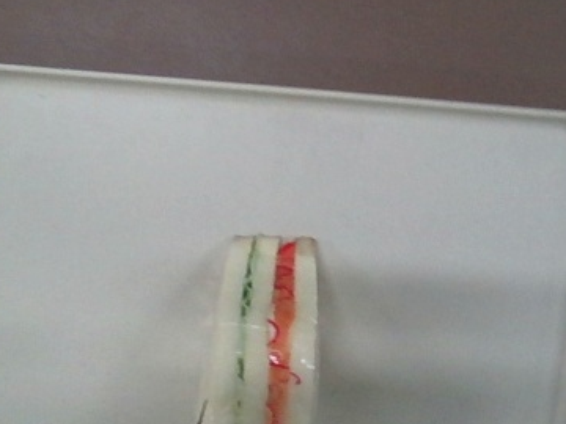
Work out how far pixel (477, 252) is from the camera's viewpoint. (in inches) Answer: 13.8
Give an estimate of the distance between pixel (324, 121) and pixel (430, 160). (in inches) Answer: 2.5
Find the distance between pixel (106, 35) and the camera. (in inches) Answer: 13.2
